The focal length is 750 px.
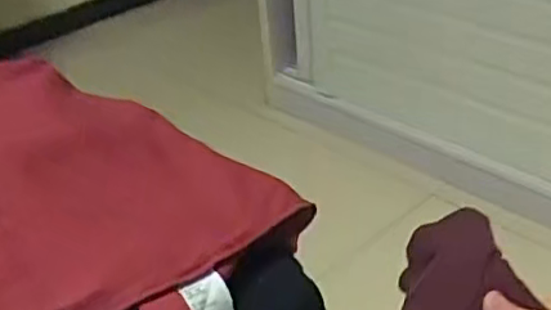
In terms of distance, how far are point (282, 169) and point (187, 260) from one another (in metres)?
1.691

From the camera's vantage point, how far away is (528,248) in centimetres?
152.8

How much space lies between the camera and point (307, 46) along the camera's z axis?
6.744 ft

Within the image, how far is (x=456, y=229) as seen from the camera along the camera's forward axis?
1.489ft

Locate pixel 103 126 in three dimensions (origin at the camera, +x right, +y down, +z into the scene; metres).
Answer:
(-0.135, -0.022, 0.605)

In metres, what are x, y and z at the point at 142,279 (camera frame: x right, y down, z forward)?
(-0.081, 0.076, 0.460)

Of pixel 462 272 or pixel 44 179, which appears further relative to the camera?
pixel 44 179

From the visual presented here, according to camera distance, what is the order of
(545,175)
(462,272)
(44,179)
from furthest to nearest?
(545,175)
(44,179)
(462,272)

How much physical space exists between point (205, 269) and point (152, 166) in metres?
0.117

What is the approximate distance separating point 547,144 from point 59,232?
125.7 centimetres

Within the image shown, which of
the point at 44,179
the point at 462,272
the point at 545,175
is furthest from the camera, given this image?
the point at 545,175

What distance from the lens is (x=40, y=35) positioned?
248.9 cm

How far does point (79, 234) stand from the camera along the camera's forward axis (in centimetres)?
48.4

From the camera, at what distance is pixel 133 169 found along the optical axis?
556 millimetres

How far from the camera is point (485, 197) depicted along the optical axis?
165.2 cm

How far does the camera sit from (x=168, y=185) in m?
0.545

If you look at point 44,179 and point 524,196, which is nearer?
point 44,179

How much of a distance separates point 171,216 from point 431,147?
1.325 meters

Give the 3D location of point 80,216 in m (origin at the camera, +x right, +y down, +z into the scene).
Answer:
(-0.127, 0.041, 0.502)

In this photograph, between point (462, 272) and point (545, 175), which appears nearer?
point (462, 272)

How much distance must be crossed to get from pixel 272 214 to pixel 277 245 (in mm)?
22

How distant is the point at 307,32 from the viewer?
2.021 meters
